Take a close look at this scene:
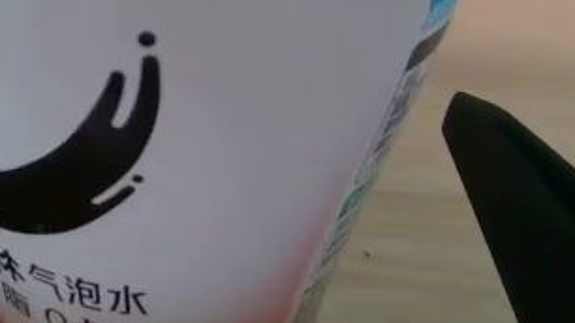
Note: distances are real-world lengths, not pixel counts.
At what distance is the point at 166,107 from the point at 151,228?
0.013 metres

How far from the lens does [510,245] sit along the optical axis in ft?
0.369

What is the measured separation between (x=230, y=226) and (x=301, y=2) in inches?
0.87

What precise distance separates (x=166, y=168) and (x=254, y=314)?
0.081 ft

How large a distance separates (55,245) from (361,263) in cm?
17.4

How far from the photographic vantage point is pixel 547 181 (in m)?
0.107

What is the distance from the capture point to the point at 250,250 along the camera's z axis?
0.203 feet

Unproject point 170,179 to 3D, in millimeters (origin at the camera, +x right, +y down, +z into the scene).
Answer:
(-10, 2, 53)

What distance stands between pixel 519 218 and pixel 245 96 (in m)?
0.073

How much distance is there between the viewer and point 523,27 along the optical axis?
390 mm

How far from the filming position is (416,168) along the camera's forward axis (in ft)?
0.888

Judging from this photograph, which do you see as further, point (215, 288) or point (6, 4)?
point (215, 288)

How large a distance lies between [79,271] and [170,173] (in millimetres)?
16

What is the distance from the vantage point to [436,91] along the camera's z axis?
324mm

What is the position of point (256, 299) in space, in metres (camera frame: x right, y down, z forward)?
(-0.004, 0.015, 0.068)

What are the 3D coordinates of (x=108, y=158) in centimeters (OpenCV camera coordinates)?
(-1.5, 0.0, 5.1)

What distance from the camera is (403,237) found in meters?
0.235

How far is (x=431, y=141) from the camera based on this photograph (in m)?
0.287

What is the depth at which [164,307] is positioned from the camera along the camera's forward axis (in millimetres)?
64
